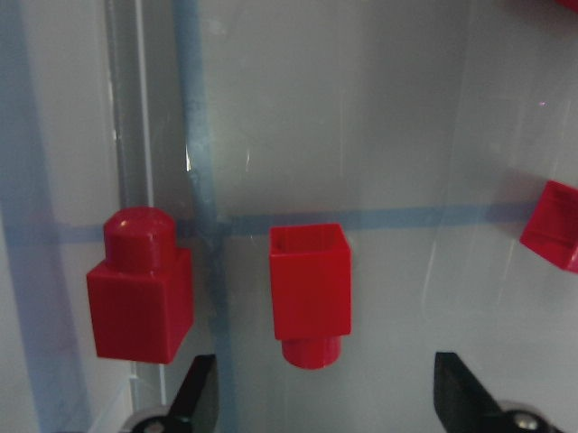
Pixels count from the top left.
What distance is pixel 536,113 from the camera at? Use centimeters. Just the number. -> 18
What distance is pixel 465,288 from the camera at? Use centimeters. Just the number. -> 21
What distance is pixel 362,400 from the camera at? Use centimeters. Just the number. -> 23
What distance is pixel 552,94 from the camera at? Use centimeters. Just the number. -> 18
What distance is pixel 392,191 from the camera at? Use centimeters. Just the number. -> 19
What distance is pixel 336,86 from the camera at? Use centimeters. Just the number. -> 18
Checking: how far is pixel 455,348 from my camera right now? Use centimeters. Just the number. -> 22
